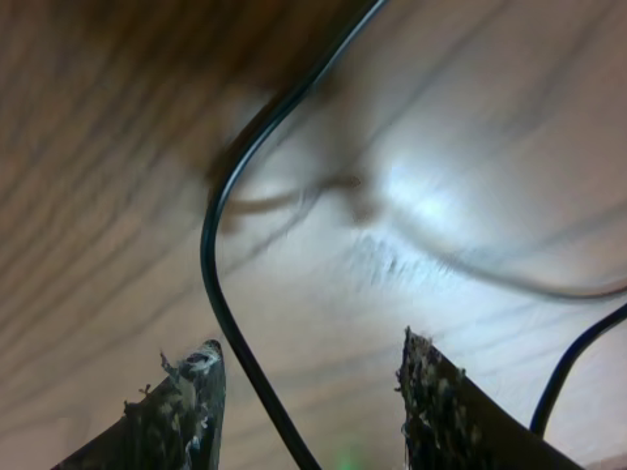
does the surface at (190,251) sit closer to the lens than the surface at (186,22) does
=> No
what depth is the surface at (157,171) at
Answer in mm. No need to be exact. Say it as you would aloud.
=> Ninety-nine millimetres
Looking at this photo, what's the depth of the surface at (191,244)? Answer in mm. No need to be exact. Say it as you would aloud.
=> One hundred twelve millimetres
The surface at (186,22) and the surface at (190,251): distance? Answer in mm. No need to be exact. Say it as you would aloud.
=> Fifty-seven millimetres
